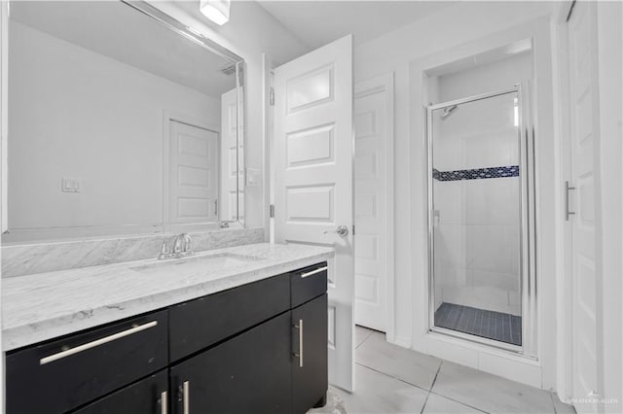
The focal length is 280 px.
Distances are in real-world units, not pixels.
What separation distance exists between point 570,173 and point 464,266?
114 centimetres

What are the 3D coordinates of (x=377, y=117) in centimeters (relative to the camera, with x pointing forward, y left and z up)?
(245, -57, 78)

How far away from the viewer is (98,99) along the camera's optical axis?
4.04ft

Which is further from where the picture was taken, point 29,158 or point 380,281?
point 380,281

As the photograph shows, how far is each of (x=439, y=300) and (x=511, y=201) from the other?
94 centimetres

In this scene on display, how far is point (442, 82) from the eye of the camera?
8.05 ft

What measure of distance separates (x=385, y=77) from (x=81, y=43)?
196 centimetres

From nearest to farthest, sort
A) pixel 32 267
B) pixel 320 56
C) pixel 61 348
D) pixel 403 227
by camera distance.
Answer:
pixel 61 348 < pixel 32 267 < pixel 320 56 < pixel 403 227

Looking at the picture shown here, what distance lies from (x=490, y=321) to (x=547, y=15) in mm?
2089

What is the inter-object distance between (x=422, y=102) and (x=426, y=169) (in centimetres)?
51

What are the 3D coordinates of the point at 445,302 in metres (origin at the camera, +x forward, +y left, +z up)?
(2.36, -1.12, -0.80)

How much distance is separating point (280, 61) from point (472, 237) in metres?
2.11

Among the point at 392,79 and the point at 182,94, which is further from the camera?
the point at 392,79

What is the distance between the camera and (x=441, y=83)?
2.45 meters

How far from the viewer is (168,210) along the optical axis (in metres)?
1.47

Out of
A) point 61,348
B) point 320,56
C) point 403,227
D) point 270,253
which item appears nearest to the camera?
point 61,348

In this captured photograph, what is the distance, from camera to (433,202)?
2191 millimetres

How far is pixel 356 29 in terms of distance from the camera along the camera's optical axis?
2.31 meters

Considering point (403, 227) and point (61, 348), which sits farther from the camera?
point (403, 227)

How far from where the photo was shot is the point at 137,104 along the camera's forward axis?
136 centimetres

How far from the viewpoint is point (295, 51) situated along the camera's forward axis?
238 cm

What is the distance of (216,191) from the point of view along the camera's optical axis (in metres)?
1.72

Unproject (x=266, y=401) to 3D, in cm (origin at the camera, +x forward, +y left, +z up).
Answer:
(113, 18, -78)
